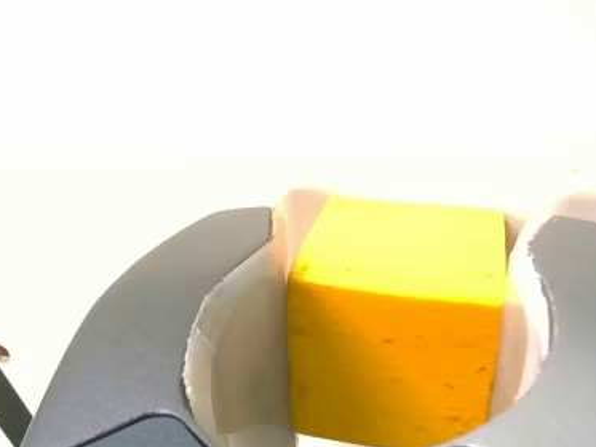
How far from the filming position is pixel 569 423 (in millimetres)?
63

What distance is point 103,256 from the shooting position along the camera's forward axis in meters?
0.180

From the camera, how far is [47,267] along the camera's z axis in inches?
7.40

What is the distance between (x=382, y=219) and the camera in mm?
139

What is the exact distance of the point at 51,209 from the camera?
17.8cm

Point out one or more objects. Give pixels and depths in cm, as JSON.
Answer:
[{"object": "yellow cube", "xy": [397, 323], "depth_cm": 11.2}]

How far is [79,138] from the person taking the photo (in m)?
0.165

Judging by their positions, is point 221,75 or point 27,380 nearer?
point 221,75

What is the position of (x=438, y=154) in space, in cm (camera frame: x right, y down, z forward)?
(3.1, -1.5, 14.2)

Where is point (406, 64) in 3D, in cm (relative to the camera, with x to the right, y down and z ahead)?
(2.3, -3.4, 13.6)

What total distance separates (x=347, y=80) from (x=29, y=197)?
9.9 cm

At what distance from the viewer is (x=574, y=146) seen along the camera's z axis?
0.438ft

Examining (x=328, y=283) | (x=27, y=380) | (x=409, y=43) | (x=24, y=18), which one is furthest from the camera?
(x=27, y=380)

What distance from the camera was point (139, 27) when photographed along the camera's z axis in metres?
0.148

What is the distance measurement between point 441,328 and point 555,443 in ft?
0.163

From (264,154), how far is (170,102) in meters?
0.026

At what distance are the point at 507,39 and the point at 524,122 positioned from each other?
0.058ft

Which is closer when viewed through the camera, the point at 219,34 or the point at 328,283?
the point at 328,283
